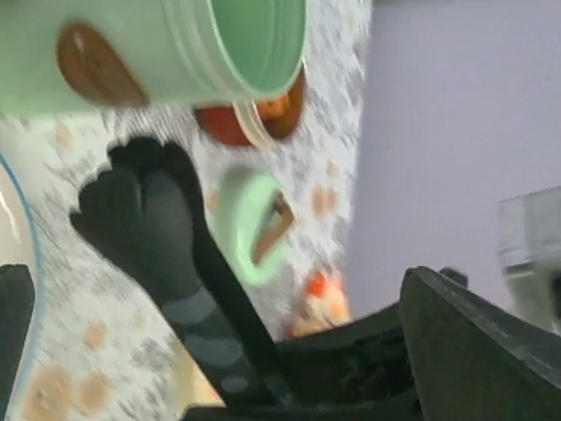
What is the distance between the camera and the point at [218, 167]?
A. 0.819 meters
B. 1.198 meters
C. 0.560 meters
C

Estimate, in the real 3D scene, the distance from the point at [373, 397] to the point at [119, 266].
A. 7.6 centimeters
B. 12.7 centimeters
B

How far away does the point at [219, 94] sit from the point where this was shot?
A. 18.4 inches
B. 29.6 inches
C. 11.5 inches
C

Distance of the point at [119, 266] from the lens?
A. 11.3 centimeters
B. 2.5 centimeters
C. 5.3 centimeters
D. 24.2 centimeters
D

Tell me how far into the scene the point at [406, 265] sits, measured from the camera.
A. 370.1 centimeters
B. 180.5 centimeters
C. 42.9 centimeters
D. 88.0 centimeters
D

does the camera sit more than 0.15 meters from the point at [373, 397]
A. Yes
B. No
A

